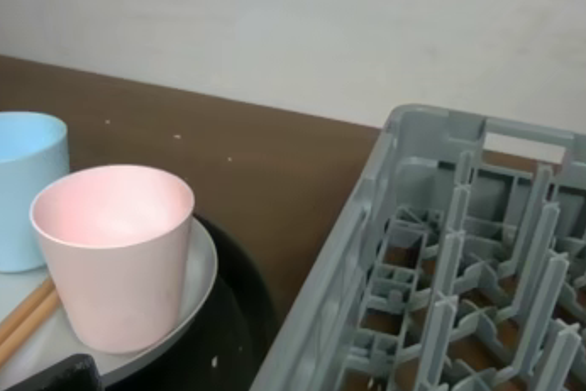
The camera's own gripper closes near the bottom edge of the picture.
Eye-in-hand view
**Question:** Report fingertip-to-pale pink cup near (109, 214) range. Use cm.
**Answer:** 26.4 centimetres.

